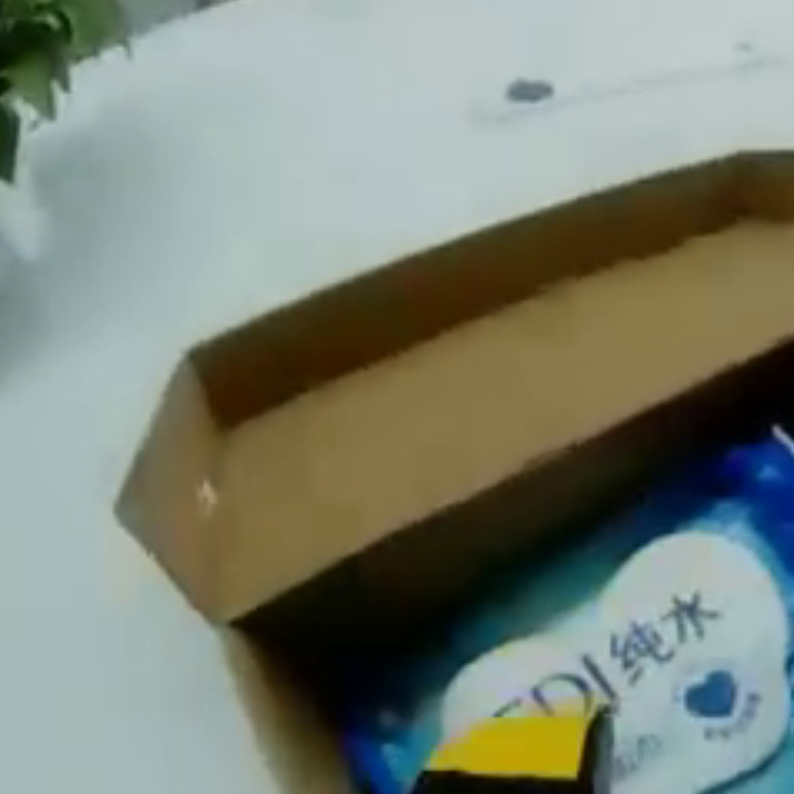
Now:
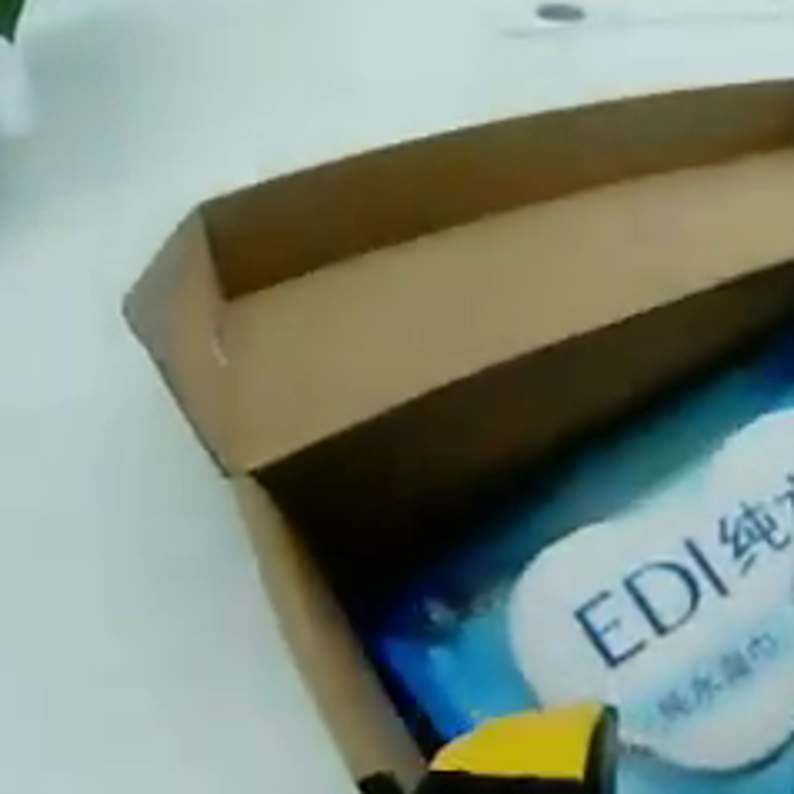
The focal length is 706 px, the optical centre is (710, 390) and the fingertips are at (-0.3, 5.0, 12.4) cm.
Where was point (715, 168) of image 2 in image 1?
[666, 257]
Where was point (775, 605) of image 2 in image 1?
[660, 711]
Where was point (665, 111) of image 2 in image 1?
[618, 204]
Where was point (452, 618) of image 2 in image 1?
[398, 721]
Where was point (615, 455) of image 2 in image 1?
[532, 578]
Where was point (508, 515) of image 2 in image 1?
[441, 634]
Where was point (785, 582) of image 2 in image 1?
[668, 691]
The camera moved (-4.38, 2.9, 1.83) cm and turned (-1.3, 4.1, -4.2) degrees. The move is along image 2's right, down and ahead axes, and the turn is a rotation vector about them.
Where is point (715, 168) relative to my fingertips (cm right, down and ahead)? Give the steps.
Same point in image 1: (666, 257)
Lens distortion: small
With the camera's turn undone = (666, 257) rotated by (1.3, -4.1, 4.2) degrees = (625, 235)
Shift in x = 625 - 715 = -90 px
Pixels from centre = 625 - 710 = -85 px
Depth = (focal length * move right - pixels from centre * move ahead) / shift = (706 * (-4.38) - (-85) * 1.83) / (-90) = (-3092.28 - (-155.55)) / (-90) = -2936.73 / (-90) = 32.6 cm
Right of the camera ≈ 0.2 cm
Down from the camera ≈ -10.6 cm
From the fingertips = (right, down, depth) - fingertips = (0.2, -10.6, 32.6) - (-0.3, 5.0, 12.4) = (0.5, -15.6, 20.2) cm
Would the fingertips close on that exact spot? no
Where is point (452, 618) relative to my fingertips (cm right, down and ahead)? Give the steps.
Same point in image 1: (398, 721)
Lens distortion: too large to triangulate
Depth by eye ≈ 15.5 cm
Right of the camera ≈ -6.2 cm
Down from the camera ≈ 5.5 cm
From the fingertips = (right, down, depth) - fingertips = (-6.2, 5.5, 15.5) - (-0.3, 5.0, 12.4) = (-5.9, 0.5, 3.1) cm
Would the fingertips close on that exact spot? no
